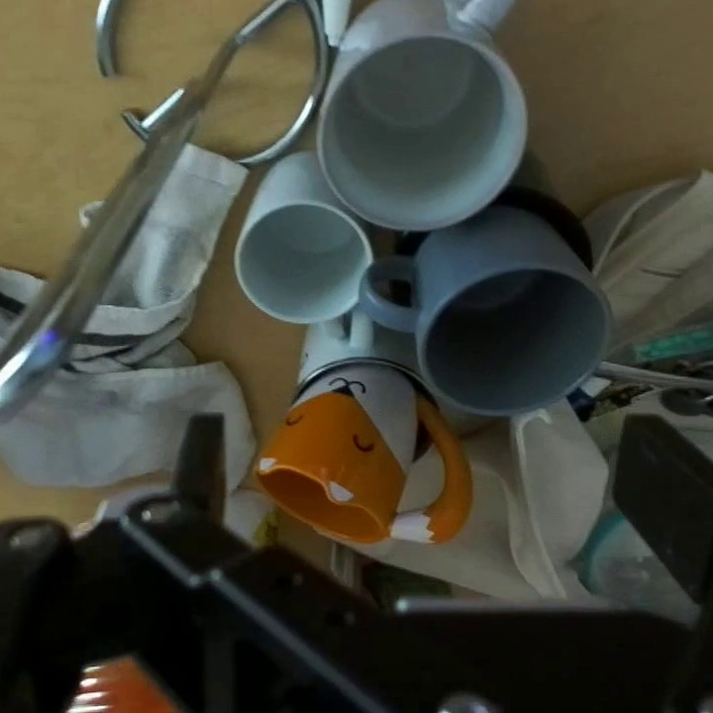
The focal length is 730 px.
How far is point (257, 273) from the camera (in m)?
0.426
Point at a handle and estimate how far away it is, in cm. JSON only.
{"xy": [432, 523], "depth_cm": 41.3}
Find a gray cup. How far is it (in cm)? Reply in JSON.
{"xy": [507, 318], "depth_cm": 39.8}
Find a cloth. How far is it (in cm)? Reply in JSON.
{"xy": [93, 434], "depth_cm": 53.1}
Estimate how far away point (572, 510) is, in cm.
49.1
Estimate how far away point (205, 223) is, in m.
0.450
